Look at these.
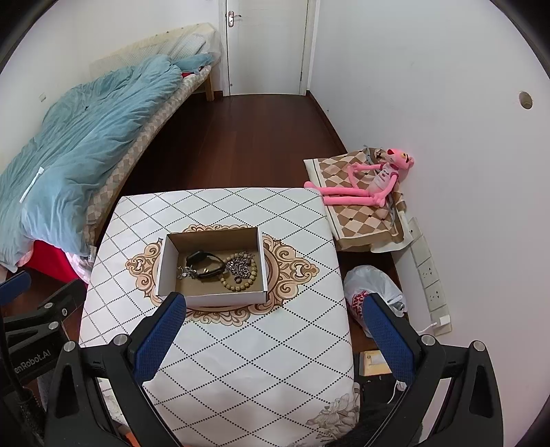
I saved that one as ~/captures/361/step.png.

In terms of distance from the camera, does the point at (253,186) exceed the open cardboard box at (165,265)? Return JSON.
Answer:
{"result": true}
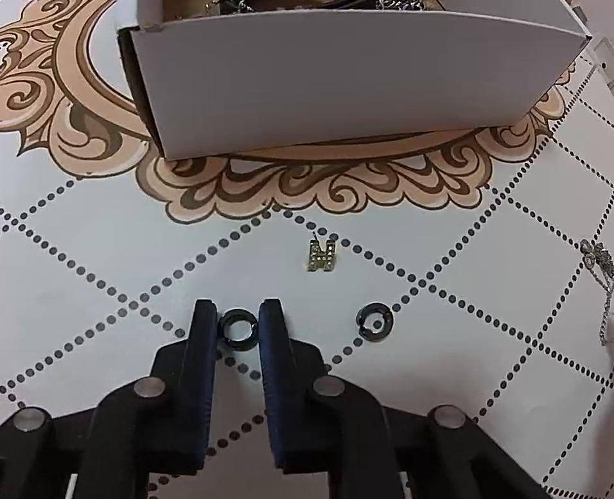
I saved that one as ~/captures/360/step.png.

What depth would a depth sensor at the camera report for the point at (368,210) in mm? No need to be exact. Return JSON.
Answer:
{"result_mm": 154}
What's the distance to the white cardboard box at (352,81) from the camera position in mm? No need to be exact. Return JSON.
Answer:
{"result_mm": 122}
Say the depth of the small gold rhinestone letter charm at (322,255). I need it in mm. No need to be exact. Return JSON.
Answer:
{"result_mm": 145}
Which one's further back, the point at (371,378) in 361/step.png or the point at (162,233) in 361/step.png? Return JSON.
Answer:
{"result": "point at (371,378) in 361/step.png"}
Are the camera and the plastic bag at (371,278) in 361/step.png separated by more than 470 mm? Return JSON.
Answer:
{"result": true}
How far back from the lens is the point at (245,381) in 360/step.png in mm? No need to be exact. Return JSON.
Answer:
{"result_mm": 128}
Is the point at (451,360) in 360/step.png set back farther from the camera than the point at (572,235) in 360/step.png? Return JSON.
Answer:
{"result": false}
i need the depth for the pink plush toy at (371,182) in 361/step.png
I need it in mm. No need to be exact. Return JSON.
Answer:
{"result_mm": 789}
